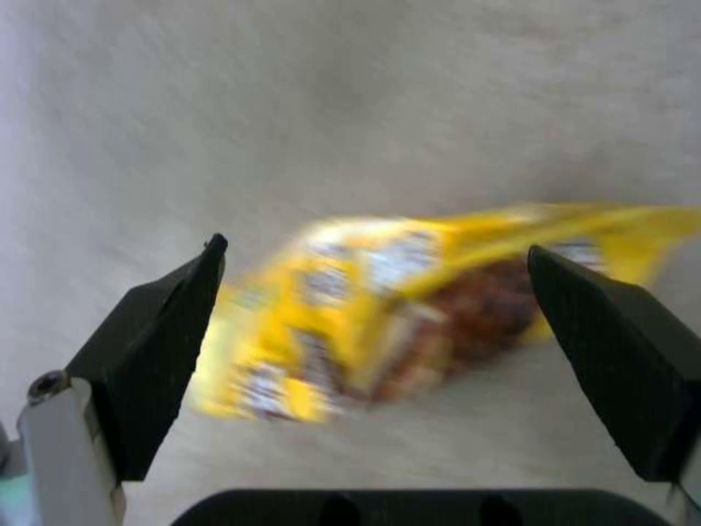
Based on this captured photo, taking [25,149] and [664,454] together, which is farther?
[25,149]

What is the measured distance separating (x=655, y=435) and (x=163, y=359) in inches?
4.40

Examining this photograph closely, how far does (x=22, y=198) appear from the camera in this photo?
215 millimetres

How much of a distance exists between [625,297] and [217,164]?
216 millimetres

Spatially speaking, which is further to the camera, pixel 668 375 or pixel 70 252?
pixel 70 252

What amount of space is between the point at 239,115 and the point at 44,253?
0.131 meters

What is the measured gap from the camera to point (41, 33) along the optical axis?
0.211m

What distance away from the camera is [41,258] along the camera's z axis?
212 millimetres

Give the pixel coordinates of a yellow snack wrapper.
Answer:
(380,329)

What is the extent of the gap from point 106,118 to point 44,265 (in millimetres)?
76

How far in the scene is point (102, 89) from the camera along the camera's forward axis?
210mm

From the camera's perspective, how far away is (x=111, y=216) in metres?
0.214

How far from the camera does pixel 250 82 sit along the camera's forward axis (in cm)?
22.4

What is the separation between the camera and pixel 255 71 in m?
0.224

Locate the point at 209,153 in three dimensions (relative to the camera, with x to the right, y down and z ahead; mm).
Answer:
(-92, -52, 229)

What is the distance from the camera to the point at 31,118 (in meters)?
0.213

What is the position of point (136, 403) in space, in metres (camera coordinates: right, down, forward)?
(-0.046, 0.023, 0.076)
